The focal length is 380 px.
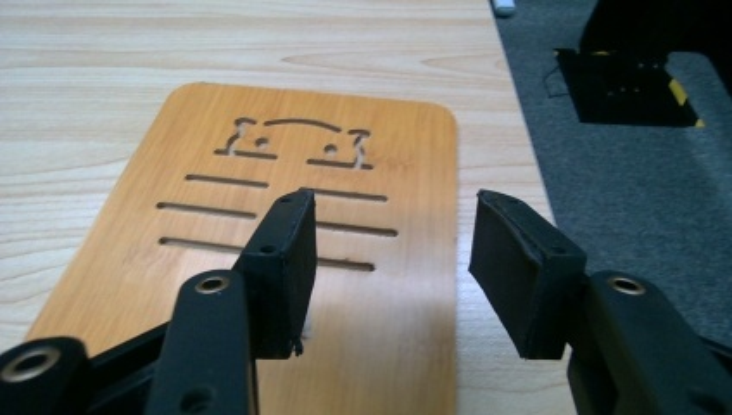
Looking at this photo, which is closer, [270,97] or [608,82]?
[270,97]

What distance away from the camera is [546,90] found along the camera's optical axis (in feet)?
3.44

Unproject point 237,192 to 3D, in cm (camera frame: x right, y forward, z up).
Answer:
(-5.3, 15.7, 0.6)

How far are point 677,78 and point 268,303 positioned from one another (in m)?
1.42

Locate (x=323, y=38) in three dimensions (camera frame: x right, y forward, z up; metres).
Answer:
(-0.024, 0.212, 0.095)

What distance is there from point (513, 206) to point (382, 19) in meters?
0.17

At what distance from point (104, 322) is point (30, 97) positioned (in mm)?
137

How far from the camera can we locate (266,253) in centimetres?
7.2

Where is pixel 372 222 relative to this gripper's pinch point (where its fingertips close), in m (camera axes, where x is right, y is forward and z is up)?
(-0.006, 0.037, 0.001)

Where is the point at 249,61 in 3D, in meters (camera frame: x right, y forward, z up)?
(-0.063, 0.202, 0.079)

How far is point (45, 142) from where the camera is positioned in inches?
6.78

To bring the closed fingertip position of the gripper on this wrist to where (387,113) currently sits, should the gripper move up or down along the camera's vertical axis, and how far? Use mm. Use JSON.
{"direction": "up", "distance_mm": 51}

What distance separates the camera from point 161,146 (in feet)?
0.56

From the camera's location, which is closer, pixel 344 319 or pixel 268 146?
pixel 344 319

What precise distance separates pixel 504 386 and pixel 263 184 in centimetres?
11.7

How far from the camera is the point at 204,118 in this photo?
7.07 inches

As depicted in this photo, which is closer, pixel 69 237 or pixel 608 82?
pixel 69 237

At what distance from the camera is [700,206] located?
0.85 metres

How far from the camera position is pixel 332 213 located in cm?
15.2

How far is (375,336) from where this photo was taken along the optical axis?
0.13 metres

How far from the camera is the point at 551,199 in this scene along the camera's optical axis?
86.4cm

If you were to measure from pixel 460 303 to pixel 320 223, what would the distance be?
0.06m

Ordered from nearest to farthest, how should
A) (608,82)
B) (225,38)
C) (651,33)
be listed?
(225,38)
(651,33)
(608,82)

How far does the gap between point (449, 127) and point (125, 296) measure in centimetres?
14.9

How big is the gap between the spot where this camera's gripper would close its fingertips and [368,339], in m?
0.04

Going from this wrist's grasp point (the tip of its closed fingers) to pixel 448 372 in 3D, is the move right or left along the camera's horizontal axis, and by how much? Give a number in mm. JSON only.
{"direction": "right", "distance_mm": 18}

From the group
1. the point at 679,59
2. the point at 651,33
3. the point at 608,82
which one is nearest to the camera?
the point at 651,33
